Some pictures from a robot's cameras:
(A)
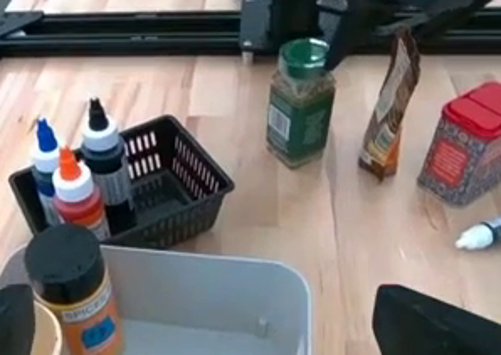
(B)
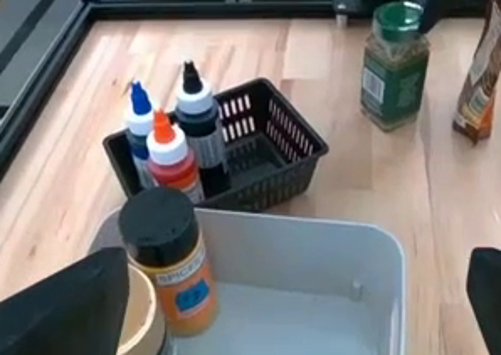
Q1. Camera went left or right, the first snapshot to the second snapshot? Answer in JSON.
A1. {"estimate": "left"}

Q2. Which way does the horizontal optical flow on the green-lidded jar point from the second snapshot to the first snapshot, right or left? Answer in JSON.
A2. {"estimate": "left"}

